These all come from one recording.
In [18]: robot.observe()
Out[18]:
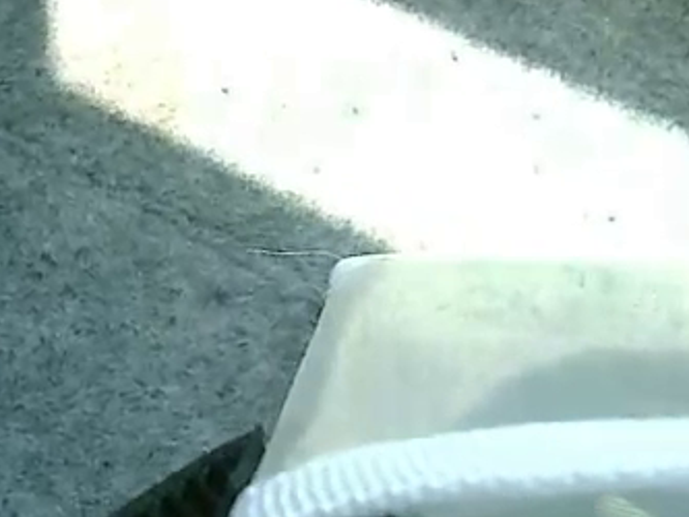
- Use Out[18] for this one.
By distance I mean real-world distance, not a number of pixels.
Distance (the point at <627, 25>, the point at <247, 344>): 165 millimetres.
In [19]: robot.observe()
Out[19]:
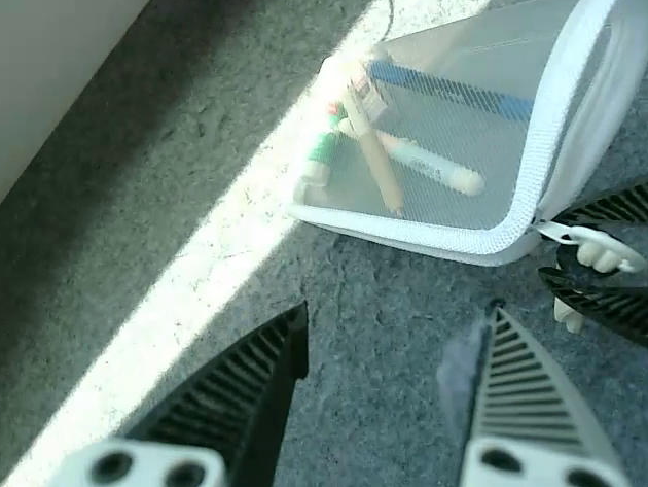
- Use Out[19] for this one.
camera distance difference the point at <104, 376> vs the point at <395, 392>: 69 millimetres.
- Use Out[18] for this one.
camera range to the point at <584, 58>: 317 millimetres.
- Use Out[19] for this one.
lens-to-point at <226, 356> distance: 109 millimetres.
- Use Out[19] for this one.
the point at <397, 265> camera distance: 320 millimetres.
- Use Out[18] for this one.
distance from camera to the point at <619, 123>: 311 millimetres.
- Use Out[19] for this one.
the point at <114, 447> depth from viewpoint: 76 millimetres.
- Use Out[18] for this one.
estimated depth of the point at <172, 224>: 292 millimetres.
